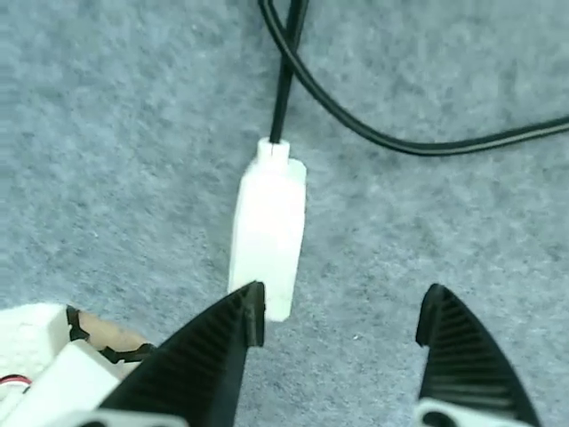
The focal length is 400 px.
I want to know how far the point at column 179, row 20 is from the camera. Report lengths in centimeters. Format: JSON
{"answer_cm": 12.2}
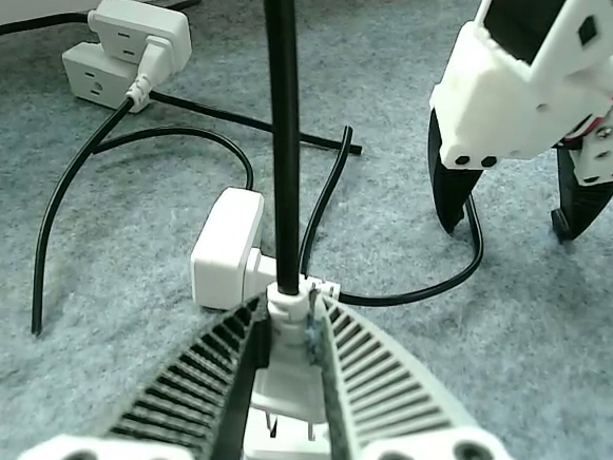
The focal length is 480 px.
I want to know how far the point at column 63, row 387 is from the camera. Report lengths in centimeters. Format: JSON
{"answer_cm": 17.1}
